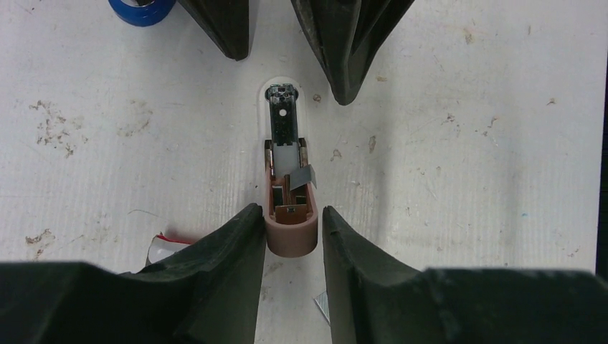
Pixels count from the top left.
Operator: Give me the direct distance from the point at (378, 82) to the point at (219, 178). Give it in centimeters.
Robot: 11.7
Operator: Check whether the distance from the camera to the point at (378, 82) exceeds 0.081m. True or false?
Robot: true
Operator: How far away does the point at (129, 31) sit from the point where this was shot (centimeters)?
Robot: 18.9
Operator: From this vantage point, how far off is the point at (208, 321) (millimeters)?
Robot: 65
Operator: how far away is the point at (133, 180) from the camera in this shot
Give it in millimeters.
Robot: 186
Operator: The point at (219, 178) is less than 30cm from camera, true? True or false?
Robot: true
